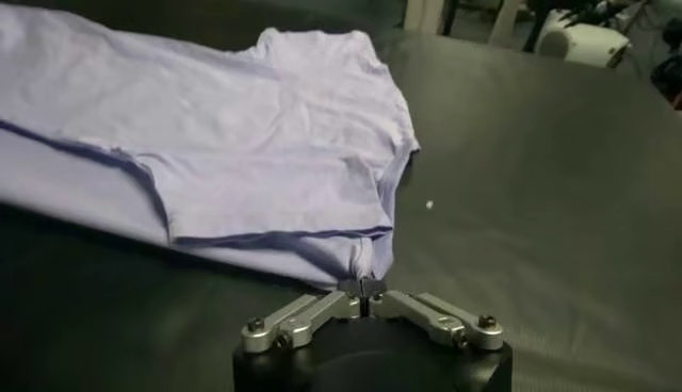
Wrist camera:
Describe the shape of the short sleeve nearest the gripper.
The sleeve is a short, wide flap with a fairly straight hem.
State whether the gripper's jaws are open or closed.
Closed on the fabric
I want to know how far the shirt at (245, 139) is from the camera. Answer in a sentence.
The depth is 320 mm.
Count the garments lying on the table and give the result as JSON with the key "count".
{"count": 1}
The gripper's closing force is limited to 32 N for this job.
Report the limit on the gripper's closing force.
The gripper's closing force is limited to 32 N.
